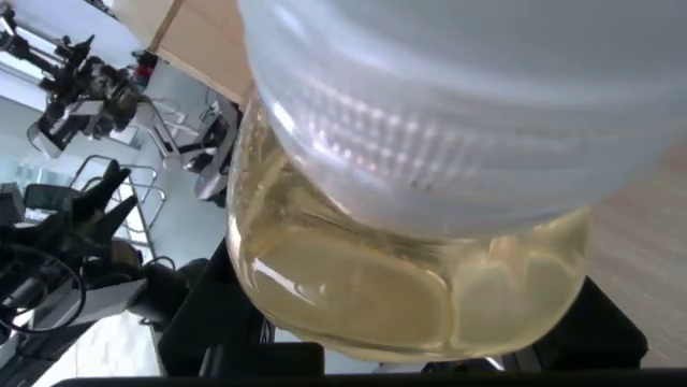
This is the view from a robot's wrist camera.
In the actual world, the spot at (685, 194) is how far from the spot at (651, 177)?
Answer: 3 centimeters.
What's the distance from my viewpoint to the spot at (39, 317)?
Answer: 48 centimeters.
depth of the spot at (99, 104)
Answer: 178 centimeters.
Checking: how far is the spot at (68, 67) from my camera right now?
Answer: 181 centimeters.
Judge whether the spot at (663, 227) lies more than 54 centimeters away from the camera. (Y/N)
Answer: N.
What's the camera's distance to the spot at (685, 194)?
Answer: 32 centimeters.
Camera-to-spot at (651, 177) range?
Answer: 34 centimeters.
